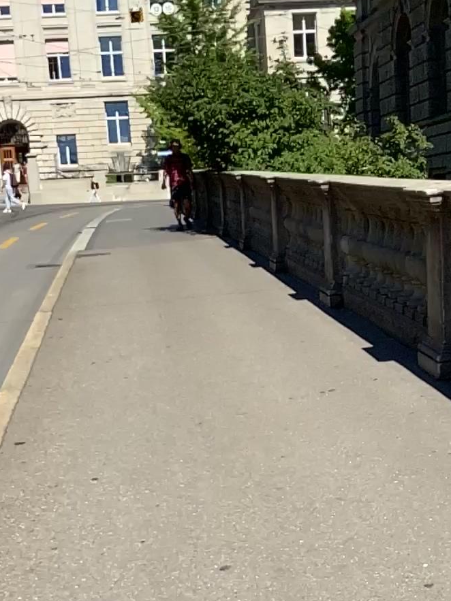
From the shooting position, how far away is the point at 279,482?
14.8 feet

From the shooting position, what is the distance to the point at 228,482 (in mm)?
4559

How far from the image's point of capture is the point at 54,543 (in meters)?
4.02

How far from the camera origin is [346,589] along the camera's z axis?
11.1ft
